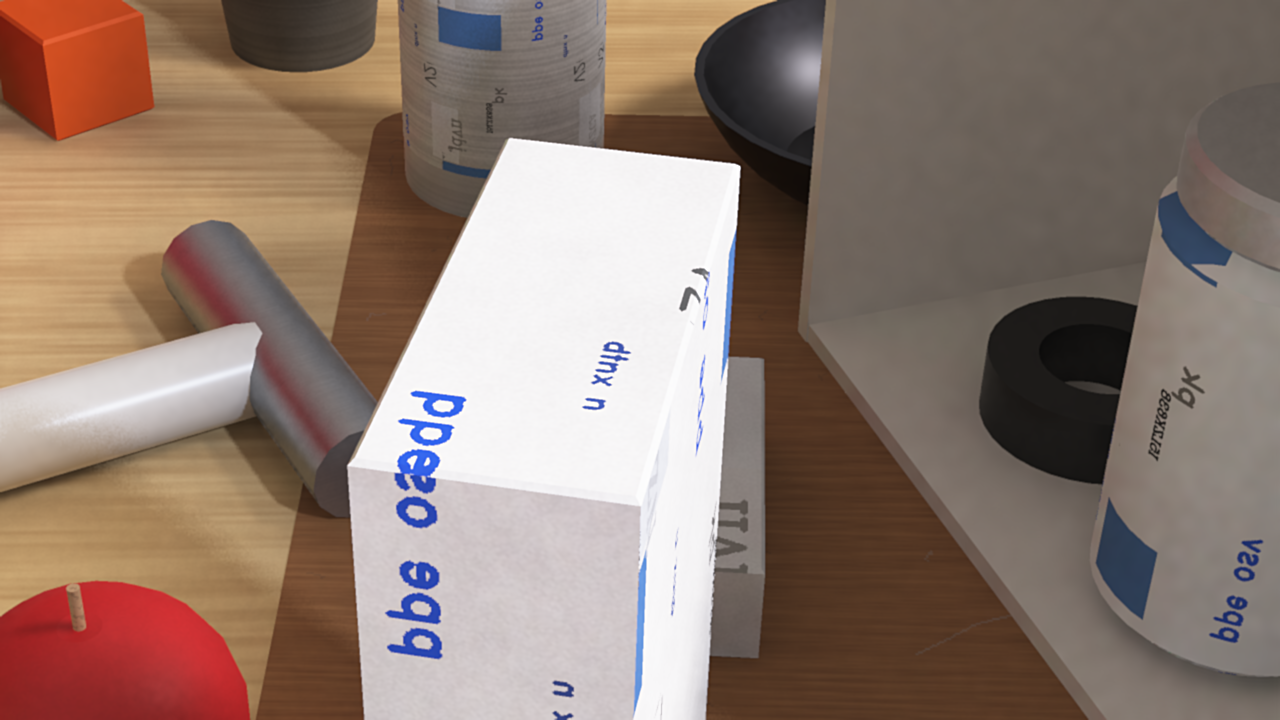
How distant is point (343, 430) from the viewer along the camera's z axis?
51.3cm

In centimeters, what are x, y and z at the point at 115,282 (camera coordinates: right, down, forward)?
(-15.3, -2.3, 61.2)

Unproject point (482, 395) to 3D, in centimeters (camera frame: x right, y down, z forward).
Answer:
(-2.1, 0.5, 27.6)

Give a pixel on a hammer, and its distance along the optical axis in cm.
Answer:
[201, 379], 53.7 cm

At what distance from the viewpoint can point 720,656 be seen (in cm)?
48.9

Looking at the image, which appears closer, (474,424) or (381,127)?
(474,424)

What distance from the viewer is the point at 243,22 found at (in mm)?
715

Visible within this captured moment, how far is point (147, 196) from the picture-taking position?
0.652 meters

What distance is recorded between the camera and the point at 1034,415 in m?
0.533

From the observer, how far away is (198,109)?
0.698m

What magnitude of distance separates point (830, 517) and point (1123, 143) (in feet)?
0.490

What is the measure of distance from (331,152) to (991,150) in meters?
0.220

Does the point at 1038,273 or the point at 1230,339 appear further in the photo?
the point at 1038,273

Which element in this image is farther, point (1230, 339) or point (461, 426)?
point (1230, 339)

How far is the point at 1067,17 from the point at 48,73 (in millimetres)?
318

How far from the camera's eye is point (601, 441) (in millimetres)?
269

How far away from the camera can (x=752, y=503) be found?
1.614 feet

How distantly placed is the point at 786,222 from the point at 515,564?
39.1 cm
